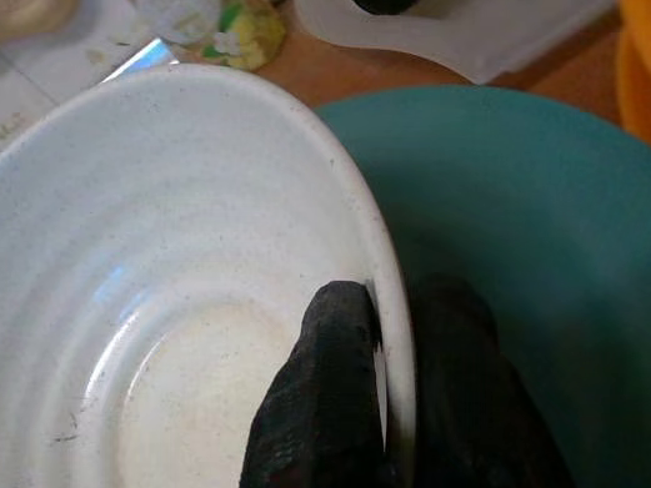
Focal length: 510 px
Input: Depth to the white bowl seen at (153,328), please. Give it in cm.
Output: about 16.0 centimetres
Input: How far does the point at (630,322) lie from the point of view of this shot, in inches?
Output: about 4.1 inches
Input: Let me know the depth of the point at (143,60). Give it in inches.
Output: about 18.4 inches
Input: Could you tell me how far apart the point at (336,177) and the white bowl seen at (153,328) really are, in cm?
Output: about 10.3 centimetres
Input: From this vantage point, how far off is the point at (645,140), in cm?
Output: about 13.2 centimetres
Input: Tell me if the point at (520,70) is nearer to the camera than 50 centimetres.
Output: yes
